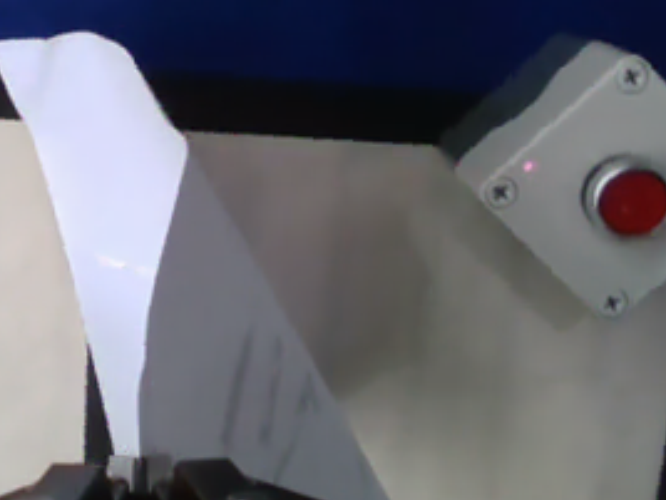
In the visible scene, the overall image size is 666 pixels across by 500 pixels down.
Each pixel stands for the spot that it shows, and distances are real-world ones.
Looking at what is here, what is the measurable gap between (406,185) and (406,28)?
5.3 cm

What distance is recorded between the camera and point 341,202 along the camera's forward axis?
0.39 m

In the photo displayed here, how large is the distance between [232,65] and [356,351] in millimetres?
111

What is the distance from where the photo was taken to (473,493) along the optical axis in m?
0.43

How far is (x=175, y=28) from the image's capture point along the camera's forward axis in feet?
1.21

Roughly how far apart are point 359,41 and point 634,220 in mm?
103

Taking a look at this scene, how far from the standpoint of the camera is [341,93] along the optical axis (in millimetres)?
380

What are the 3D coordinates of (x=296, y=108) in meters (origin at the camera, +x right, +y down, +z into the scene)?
(-0.012, -0.048, 0.380)

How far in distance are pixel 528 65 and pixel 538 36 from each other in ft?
0.04

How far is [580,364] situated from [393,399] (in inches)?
2.59

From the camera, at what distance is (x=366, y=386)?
41.0 cm

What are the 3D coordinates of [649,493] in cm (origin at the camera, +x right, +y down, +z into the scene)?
(11.2, 8.7, 43.6)

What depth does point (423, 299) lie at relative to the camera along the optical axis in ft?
1.32

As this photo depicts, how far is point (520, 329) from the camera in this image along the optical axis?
41.0 cm

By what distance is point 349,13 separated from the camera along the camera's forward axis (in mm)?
373

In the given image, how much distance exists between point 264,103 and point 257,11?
31mm

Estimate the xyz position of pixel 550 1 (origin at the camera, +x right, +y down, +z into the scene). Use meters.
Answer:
(0.070, -0.082, 0.378)

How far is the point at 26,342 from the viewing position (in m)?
0.40
